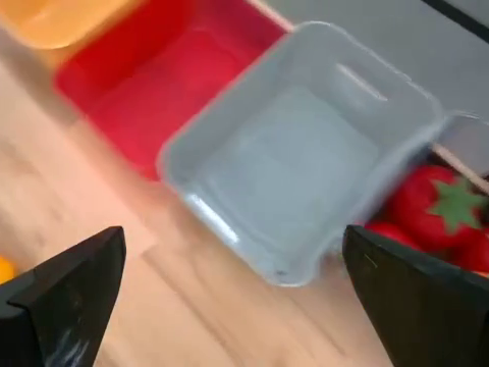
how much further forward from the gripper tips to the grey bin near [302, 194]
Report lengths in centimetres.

19.5

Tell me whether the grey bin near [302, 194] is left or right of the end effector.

right

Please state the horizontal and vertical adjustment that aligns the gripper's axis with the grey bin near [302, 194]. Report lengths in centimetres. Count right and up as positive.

[8.2, -6.2]

